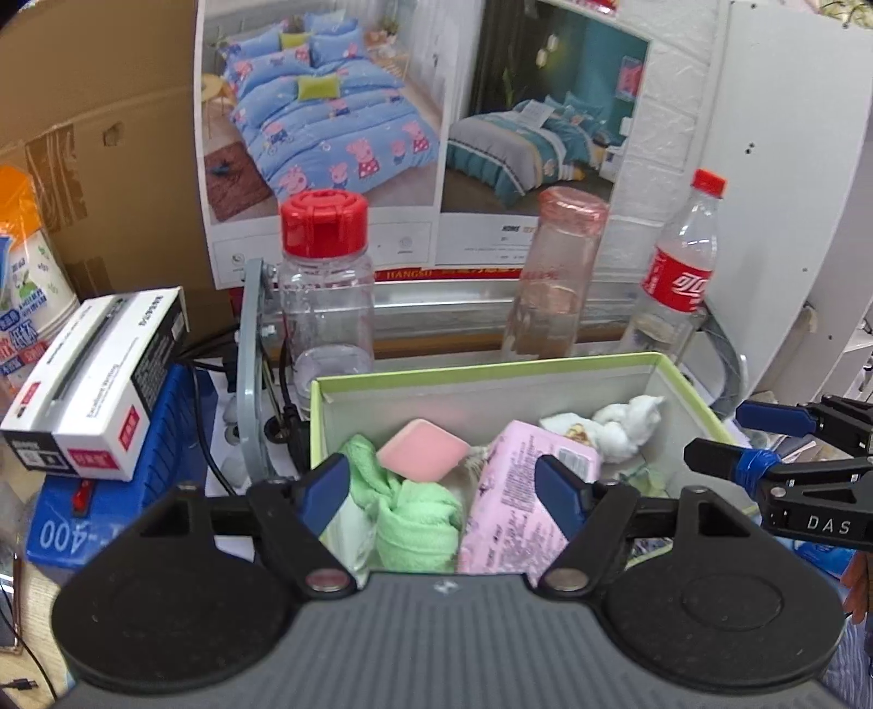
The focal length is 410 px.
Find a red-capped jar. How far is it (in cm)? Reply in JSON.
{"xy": [328, 289], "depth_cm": 24.7}
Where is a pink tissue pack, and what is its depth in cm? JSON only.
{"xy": [519, 505], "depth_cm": 23.4}
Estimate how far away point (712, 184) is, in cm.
26.7
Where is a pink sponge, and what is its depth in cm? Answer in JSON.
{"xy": [423, 450], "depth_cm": 27.3}
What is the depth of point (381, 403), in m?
0.271
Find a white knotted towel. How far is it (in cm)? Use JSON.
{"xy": [617, 426], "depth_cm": 30.1}
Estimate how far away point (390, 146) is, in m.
0.301
